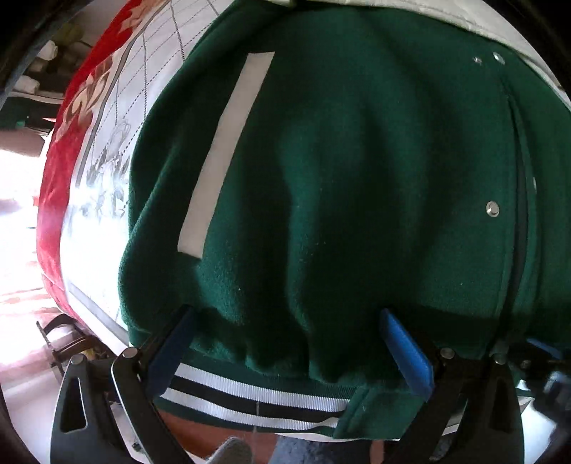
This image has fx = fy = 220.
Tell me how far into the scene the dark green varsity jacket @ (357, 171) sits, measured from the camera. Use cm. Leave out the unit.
9.7
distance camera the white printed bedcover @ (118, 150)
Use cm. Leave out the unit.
15.7
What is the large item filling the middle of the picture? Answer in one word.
Jacket
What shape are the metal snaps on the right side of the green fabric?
Small and round
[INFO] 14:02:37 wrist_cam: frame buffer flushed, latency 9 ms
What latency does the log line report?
9 ms
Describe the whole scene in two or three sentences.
A dark green garment with snap buttons and pale trim lies spread out on a quilted white and red cover. Black gripper fingers reach in from the bottom of the view, close to the fabric. Some cluttered items are partly visible at the left edge.
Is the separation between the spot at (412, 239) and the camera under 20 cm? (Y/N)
Y
